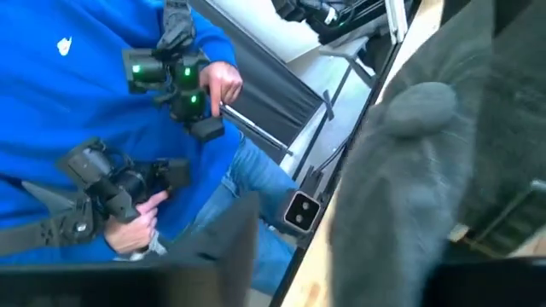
| relative depth the point at 246,58 wrt the point at 95,232 (millimeters) | 1725 |
| direct distance the point at 398,217–the point at 4,176 (millimeters) | 750 |
| depth to the point at 192,200 (millimeters) | 705 |
| the point at 201,238 distance to camera (millimeters) | 66 |
